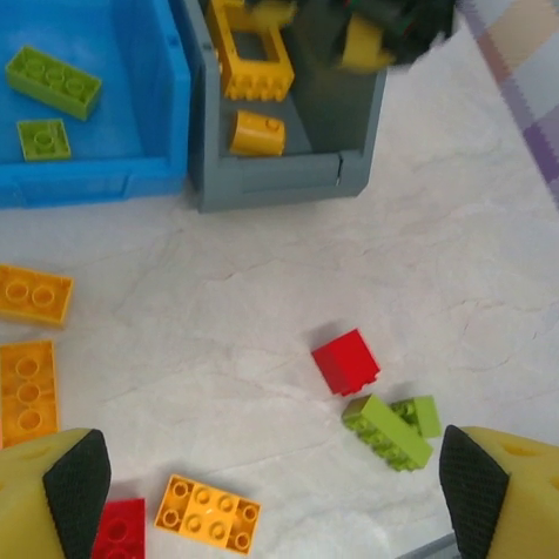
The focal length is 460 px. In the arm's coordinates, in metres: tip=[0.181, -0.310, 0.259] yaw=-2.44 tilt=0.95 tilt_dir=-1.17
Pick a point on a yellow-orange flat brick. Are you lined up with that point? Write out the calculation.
Yellow-orange flat brick: at (208, 513)
Spot straight below the gripper: (129, 482)
Offset right in the picture ≈ 0.048 m
Offset up in the picture ≈ -0.018 m
Picture right, in the arm's axes = (cos(yaw), sin(yaw)) = (cos(-2.44), sin(-2.44)) = (-0.764, -0.645)
Picture up, in the arm's axes = (-sin(yaw), cos(yaw)) = (0.645, -0.764)
Move = offset right * picture right + offset up * picture up = 0.048 * (-0.764, -0.645) + (-0.018) * (0.645, -0.764) = (-0.048, -0.017) m
Target = tip + move = (0.181, -0.310) + (-0.048, -0.017) = (0.133, -0.327) m
Length of the move = sqrt((-0.048)^2 + (-0.017)^2) = 0.051 m
Lined up (within 0.02 m)? 0.051 >= 0.02, so no
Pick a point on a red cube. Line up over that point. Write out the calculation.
Red cube: at (345, 361)
Spot straight below the gripper: (129, 482)
Offset right in the picture ≈ 0.145 m
Offset up in the picture ≈ 0.085 m
Picture right, in the arm's axes = (cos(yaw), sin(yaw)) = (cos(-2.44), sin(-2.44)) = (-0.764, -0.645)
Picture up, in the arm's axes = (-sin(yaw), cos(yaw)) = (0.645, -0.764)
Move = offset right * picture right + offset up * picture up = 0.145 * (-0.764, -0.645) + 0.085 * (0.645, -0.764) = (-0.056, -0.158) m
Target = tip + move = (0.181, -0.310) + (-0.056, -0.158) = (0.125, -0.468) m
Length of the move = sqrt((-0.056)^2 + (-0.158)^2) = 0.168 m
Already lined up (within 0.02 m)? 0.168 >= 0.02, so no
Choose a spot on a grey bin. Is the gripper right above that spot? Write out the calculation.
Grey bin: at (283, 180)
Spot straight below the gripper: (129, 482)
Offset right in the picture ≈ 0.087 m
Offset up in the picture ≈ 0.220 m
Picture right, in the arm's axes = (cos(yaw), sin(yaw)) = (cos(-2.44), sin(-2.44)) = (-0.764, -0.645)
Picture up, in the arm's axes = (-sin(yaw), cos(yaw)) = (0.645, -0.764)
Move = offset right * picture right + offset up * picture up = 0.087 * (-0.764, -0.645) + 0.220 * (0.645, -0.764) = (0.075, -0.224) m
Target = tip + move = (0.181, -0.310) + (0.075, -0.224) = (0.256, -0.534) m
Length of the move = sqrt(0.075^2 + (-0.224)^2) = 0.236 m
Lined up (within 0.02 m)? 0.236 >= 0.02, so no
